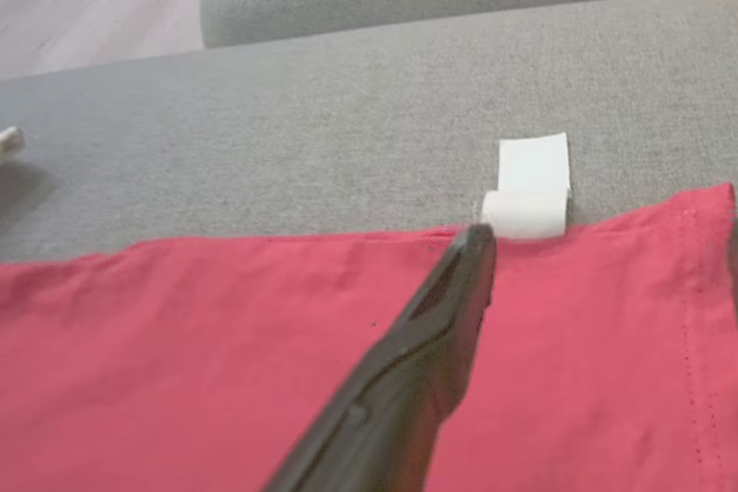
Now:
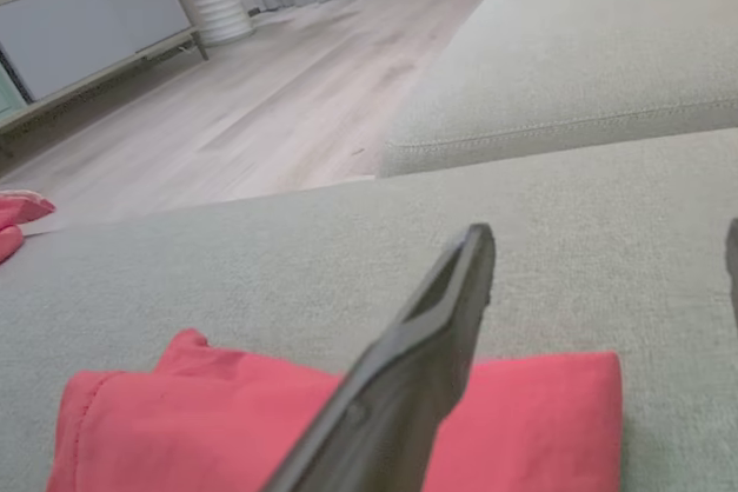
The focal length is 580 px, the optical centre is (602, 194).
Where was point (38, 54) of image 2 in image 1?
out of view
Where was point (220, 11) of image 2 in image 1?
out of view
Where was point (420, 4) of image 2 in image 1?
out of view
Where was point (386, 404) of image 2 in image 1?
on the gripper
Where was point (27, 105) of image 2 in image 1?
out of view
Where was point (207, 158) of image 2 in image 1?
out of view
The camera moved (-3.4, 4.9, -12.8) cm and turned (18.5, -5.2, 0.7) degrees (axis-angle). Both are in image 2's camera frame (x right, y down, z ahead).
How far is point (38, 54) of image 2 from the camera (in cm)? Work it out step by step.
Same point in image 1: out of view, so can't triangulate
Depth: about 191.1 cm
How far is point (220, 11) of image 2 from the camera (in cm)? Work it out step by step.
Same point in image 1: out of view, so can't triangulate
Depth: about 293.0 cm
